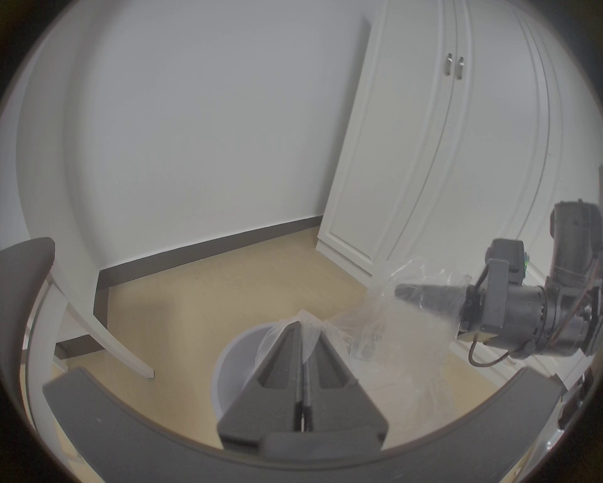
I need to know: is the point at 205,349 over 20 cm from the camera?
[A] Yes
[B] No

[A]

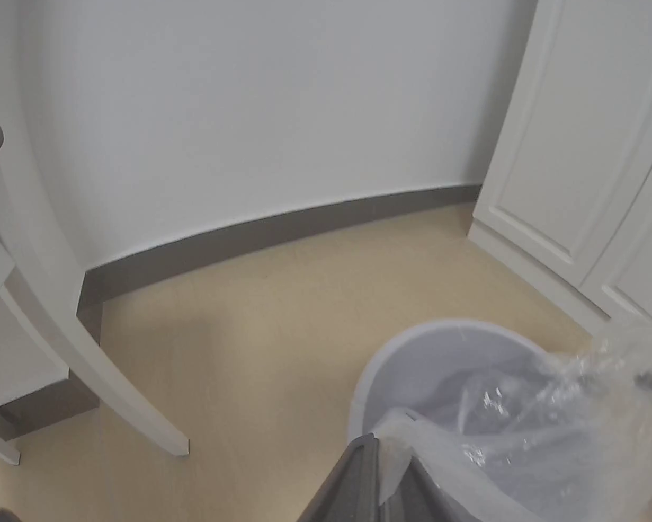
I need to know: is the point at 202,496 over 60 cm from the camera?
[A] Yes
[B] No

[B]

